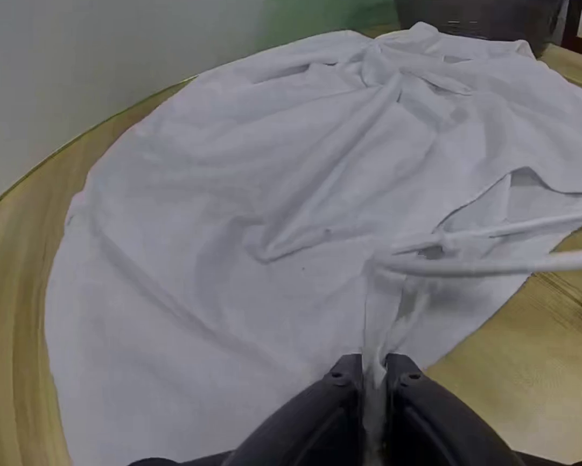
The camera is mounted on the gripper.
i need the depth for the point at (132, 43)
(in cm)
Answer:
The depth is 41.9 centimeters.
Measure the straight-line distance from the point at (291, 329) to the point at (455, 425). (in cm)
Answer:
Estimated: 10.4 centimeters.
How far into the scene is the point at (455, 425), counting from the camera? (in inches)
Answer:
I'd estimate 2.2 inches.
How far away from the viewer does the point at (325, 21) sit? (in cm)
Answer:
About 54.6 centimeters from the camera.
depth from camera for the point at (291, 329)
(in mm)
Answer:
Roughly 154 millimeters from the viewpoint.
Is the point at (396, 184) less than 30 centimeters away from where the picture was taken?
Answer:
Yes.
